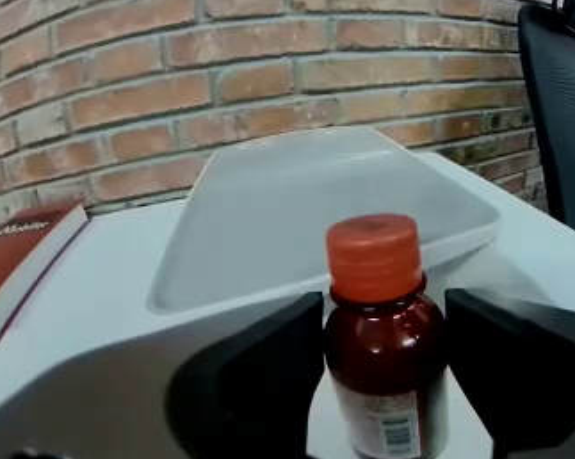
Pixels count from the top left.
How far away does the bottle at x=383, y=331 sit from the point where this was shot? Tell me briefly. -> It's roughly 8.0 cm from the lens.
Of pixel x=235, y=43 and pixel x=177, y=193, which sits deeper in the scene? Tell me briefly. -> Pixel x=177, y=193.
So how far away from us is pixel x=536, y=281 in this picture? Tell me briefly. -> 15.6 cm or so.
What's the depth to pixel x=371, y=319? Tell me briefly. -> 8.1 cm from the camera.
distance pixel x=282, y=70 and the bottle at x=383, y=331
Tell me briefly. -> Just about 37.0 cm.
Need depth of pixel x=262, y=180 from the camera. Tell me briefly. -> About 23.3 cm from the camera.
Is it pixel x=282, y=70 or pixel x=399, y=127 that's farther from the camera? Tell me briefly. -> pixel x=399, y=127
